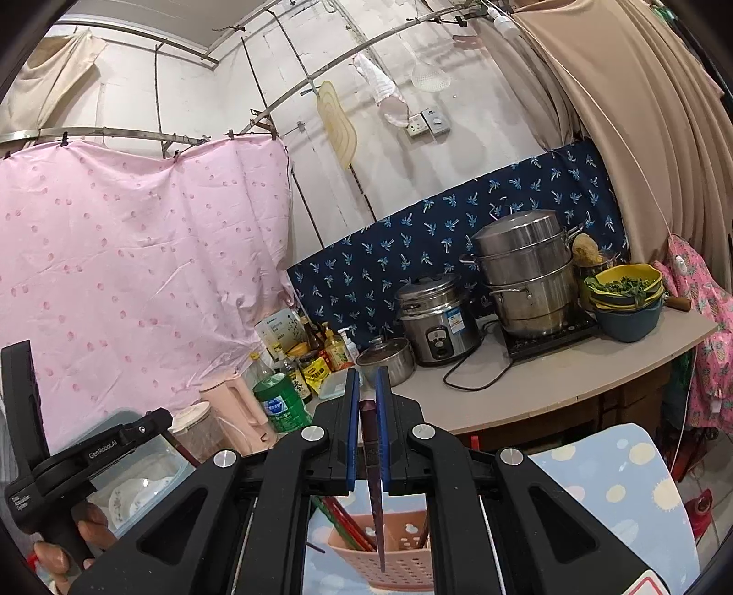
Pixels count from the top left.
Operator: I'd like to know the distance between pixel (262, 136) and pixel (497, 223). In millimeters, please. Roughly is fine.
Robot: 1097
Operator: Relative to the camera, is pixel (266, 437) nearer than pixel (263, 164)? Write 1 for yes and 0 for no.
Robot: 1
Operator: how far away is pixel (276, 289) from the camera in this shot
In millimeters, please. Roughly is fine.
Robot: 1208
